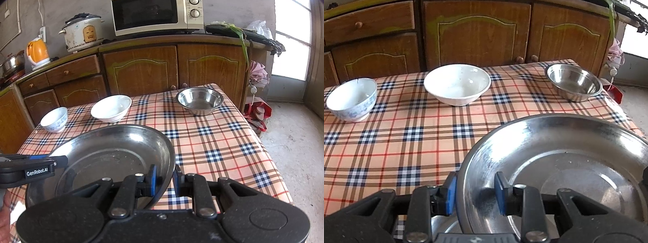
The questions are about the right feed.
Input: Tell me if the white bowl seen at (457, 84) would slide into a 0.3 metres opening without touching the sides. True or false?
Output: true
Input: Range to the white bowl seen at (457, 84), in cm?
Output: 51 centimetres
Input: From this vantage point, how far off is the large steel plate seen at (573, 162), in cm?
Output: 19 centimetres
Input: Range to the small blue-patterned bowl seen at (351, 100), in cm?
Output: 44 centimetres
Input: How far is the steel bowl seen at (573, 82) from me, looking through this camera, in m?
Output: 0.55 metres
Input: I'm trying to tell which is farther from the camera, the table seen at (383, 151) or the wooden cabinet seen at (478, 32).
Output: the wooden cabinet
